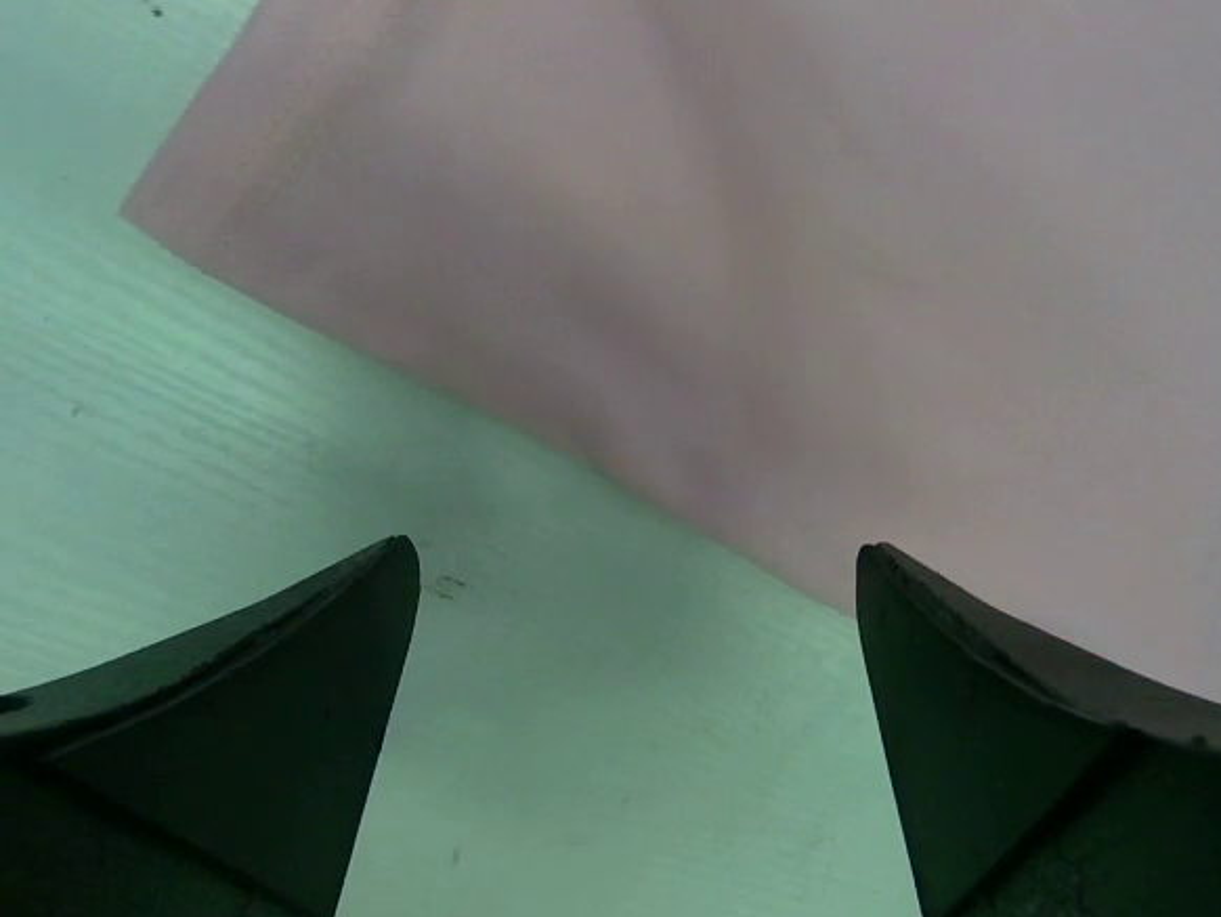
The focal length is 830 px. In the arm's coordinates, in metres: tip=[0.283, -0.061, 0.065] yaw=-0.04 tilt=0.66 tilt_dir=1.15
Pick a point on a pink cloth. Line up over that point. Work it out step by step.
Pink cloth: at (926, 250)
Going straight down, the gripper lands at: (589, 474)
Error right in the picture ≈ 0.083 m
Error up in the picture ≈ 0.052 m
Picture right, in the arm's axes = (cos(yaw), sin(yaw)) = (cos(-0.04), sin(-0.04)) = (0.999, -0.040)
Picture up, in the arm's axes = (-sin(yaw), cos(yaw)) = (0.040, 0.999)
Move = error right × picture right + error up × picture up = 0.083 × (0.999, -0.040) + 0.052 × (0.040, 0.999) = (0.085, 0.049) m
New position = tip + move = (0.283, -0.061) + (0.085, 0.049) = (0.368, -0.012) m
Length of the move = √(0.085² + 0.049²) = 0.098 m
Lined up before moving (within 0.02 m)? 0.098 ≥ 0.02, so no
